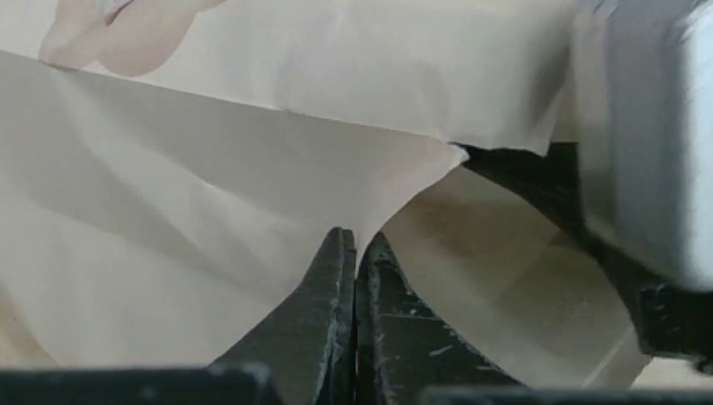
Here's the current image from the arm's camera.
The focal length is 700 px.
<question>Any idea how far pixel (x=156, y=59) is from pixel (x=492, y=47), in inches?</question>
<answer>3 in</answer>
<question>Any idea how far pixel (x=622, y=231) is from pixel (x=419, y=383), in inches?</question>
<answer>2 in</answer>
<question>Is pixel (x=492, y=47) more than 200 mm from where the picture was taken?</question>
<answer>no</answer>
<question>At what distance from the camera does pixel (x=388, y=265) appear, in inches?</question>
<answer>5 in</answer>
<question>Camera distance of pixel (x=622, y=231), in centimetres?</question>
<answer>11 cm</answer>
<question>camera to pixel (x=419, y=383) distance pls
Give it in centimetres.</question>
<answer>8 cm</answer>
